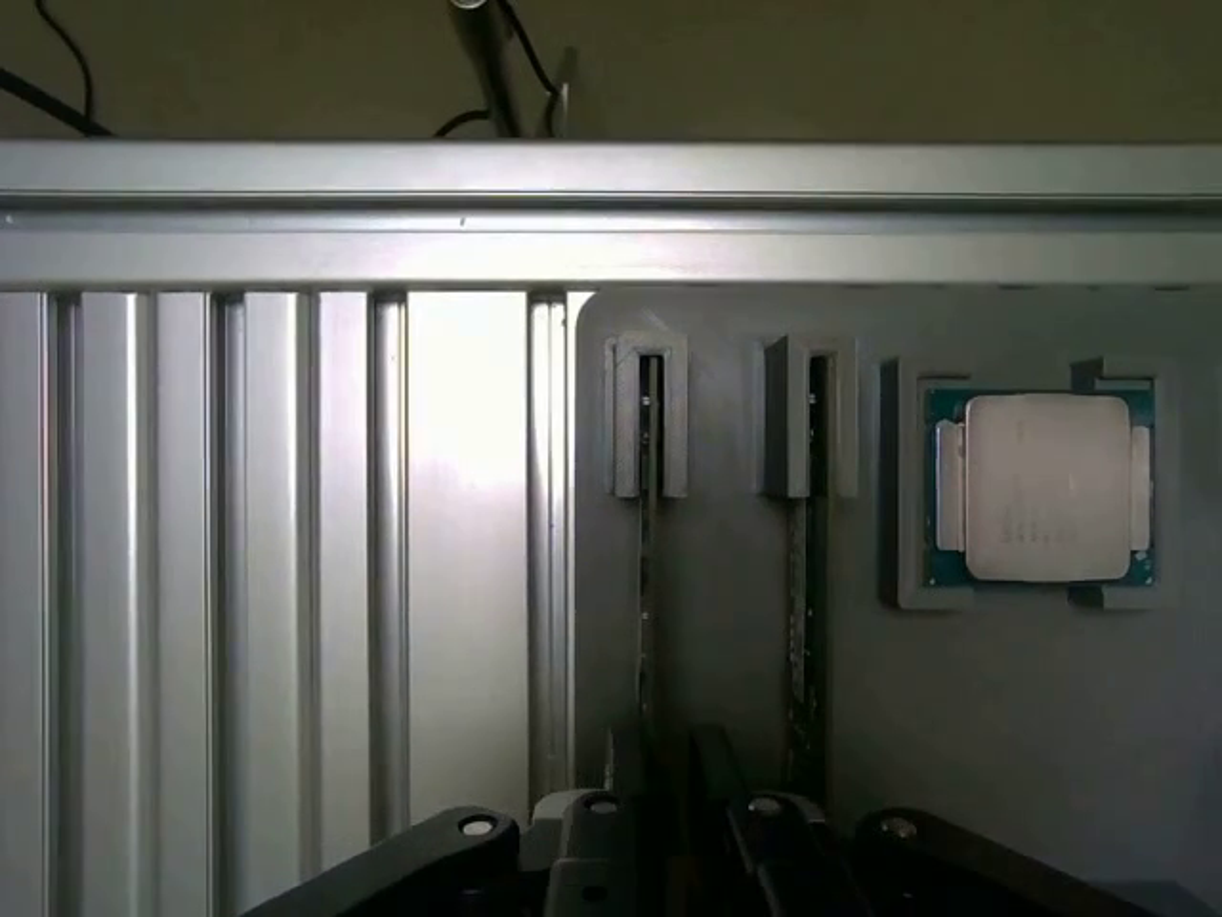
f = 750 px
The span of the CPU chip from edge to edge is 50 millimeters.
The grey tray sits 179 millimeters from the camera.
The camera sees the CPU chip at a depth of 167 millimeters.
The segment joining the CPU chip at (1041,488) and the grey tray at (993,767) has a length of 69 millimeters.
